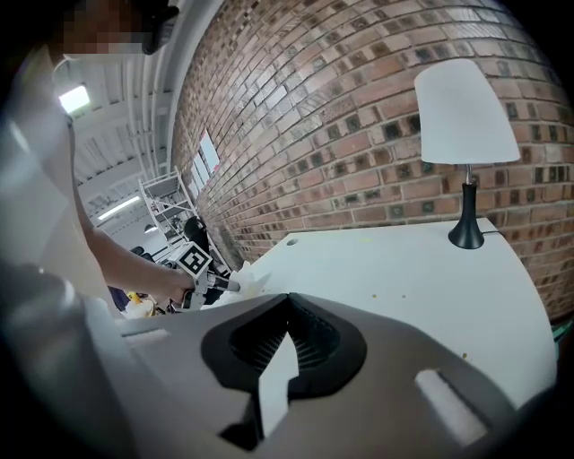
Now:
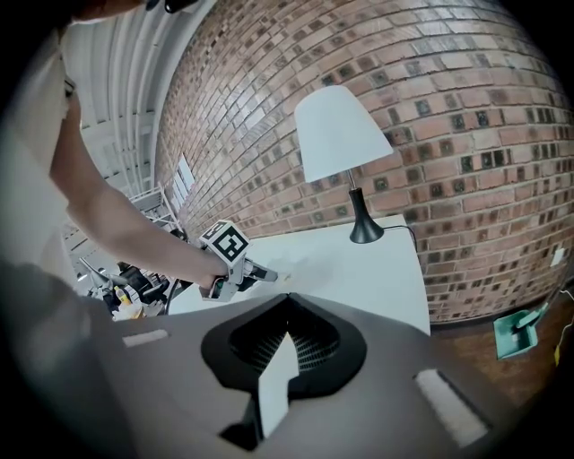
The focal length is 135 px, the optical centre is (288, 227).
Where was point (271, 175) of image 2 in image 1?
[338, 152]
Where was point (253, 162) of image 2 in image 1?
[312, 134]
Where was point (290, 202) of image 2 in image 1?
[360, 189]
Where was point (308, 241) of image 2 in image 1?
[392, 242]
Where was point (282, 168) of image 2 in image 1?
[357, 143]
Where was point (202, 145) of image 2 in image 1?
[234, 117]
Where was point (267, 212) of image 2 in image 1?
[322, 200]
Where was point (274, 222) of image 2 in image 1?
[330, 214]
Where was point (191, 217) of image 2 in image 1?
[211, 204]
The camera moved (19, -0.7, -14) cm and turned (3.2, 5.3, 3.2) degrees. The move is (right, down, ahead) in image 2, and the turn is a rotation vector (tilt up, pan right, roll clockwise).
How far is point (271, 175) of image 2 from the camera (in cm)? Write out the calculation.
Same point in image 1: (338, 152)
Lens distortion: too large to triangulate
Depth ≈ 56.8 cm
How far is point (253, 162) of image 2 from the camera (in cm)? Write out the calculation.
Same point in image 1: (312, 134)
Lens distortion: too large to triangulate
Depth ≈ 58.4 cm
